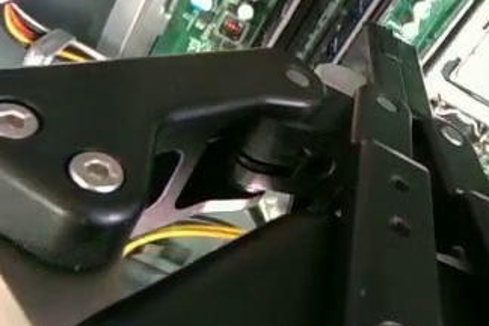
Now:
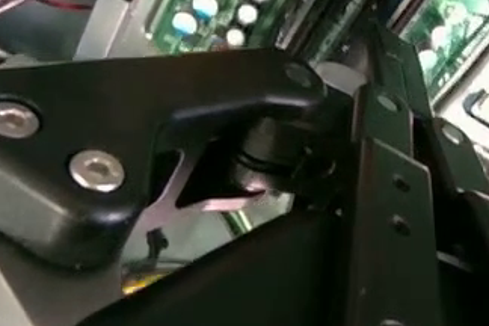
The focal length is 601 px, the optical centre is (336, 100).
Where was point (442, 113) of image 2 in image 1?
[425, 80]
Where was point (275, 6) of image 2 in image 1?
out of view
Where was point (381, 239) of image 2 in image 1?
on the gripper
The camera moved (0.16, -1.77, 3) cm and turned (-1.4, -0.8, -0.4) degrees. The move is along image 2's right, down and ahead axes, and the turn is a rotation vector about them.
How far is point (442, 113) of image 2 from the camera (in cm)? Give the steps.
In image 1: (425, 80)
Lens distortion: small
Without the rotation = (425, 80) rotated by (1.4, 0.8, 0.4) degrees = (434, 66)
Disparity in y = 66 − 113 = -47 px
Pixels from centre = 66 − 100 = -34 px
Depth = (focal length × move down − pixels from centre × move ahead) / disparity = (601 × (-1.77) − (-34) × 3) / (-47) = (-1063.77 − (-102)) / (-47) = -961.77 / (-47) = 20.5 cm
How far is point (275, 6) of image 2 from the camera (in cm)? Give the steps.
In image 1: out of view, so can't triangulate
Estimated depth ≈ 18.1 cm
